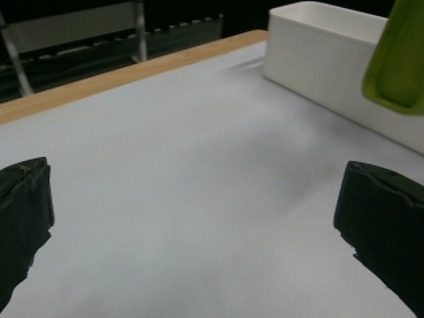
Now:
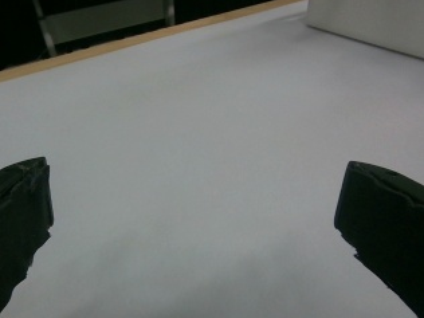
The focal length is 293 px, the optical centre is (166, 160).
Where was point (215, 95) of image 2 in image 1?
[167, 172]
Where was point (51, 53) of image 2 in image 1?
[16, 63]
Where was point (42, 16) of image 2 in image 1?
[4, 25]
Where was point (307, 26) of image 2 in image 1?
[265, 77]
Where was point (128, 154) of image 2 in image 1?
[68, 258]
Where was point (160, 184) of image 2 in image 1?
[99, 302]
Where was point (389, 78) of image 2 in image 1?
[338, 151]
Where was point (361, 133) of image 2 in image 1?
[308, 227]
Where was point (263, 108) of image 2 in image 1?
[214, 190]
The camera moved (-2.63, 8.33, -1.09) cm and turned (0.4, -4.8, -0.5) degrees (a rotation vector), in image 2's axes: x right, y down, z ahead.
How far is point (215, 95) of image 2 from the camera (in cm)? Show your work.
Match in image 1: (167, 172)
Lens distortion: small
With the camera's turn undone = (167, 172) rotated by (-0.4, 4.8, 0.5) degrees = (192, 174)
Parallax in y = 174 - 95 = 79 px
Pixels from centre = 174 - 160 = 14 px
Depth = (focal length * move down - pixels from centre * move ahead) / parallax = (293 * 8.33 - 14 * (-1.09)) / 79 = (2440.69 - (-15.26)) / 79 = 2455.95 / 79 = 31.1 cm
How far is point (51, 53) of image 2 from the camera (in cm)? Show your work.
Match in image 1: (16, 63)
Lens distortion: small
With the camera's turn undone = (16, 63) rotated by (-0.4, 4.8, 0.5) degrees = (47, 68)
Parallax in y = 68 - 53 = 15 px
Pixels from centre = 68 - 160 = -92 px
Depth = (focal length * move down - pixels from centre * move ahead) / parallax = (293 * 8.33 - (-92) * (-1.09)) / 15 = (2440.69 - 100.28) / 15 = 2340.41 / 15 = 156.0 cm
